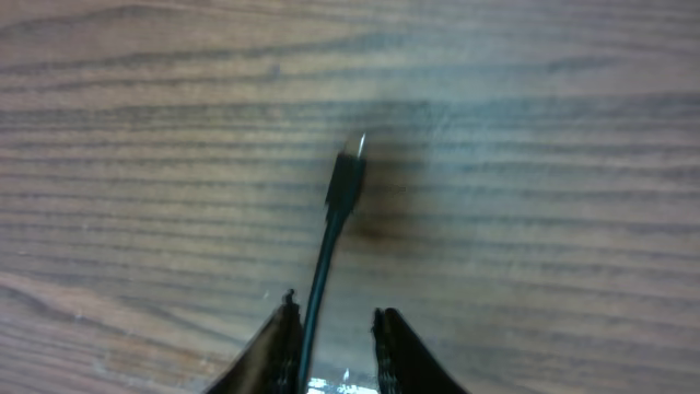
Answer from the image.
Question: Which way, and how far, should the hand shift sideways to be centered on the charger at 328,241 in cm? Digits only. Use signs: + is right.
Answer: -0.7

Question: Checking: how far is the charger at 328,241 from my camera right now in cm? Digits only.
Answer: 13.5

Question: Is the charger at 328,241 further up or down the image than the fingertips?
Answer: up

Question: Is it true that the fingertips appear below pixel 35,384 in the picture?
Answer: no

